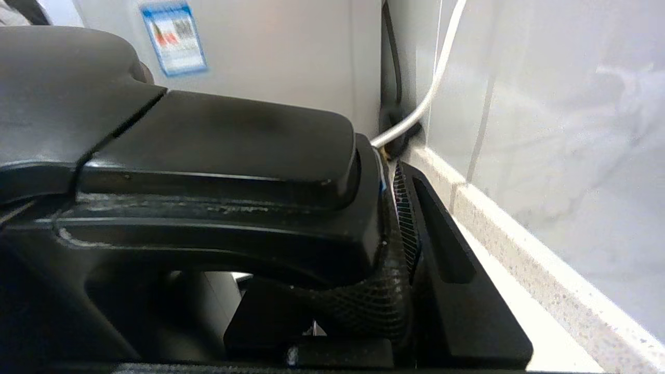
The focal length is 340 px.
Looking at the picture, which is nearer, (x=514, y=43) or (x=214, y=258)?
(x=214, y=258)

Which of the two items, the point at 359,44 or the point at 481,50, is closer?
the point at 481,50

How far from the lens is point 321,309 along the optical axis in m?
0.066

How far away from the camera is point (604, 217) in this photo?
25.4 cm

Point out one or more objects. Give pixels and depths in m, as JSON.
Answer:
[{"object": "wall", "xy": [545, 104], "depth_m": 0.277}]

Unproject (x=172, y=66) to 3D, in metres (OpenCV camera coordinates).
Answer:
(-0.175, -0.137, 0.359)

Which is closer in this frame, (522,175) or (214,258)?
(214,258)

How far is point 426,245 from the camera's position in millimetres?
84

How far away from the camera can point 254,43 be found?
37.4cm

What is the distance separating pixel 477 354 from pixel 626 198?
0.253 meters

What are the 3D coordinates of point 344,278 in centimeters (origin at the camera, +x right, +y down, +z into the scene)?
(0.2, 1.5, 6.0)

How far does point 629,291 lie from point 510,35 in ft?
0.739

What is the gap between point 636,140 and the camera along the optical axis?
0.729 feet

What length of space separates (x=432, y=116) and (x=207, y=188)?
41.6 centimetres

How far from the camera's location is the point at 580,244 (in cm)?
27.8

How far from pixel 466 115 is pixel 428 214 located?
1.032ft

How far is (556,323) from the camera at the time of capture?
29.7 cm

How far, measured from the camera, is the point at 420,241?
8.6 cm
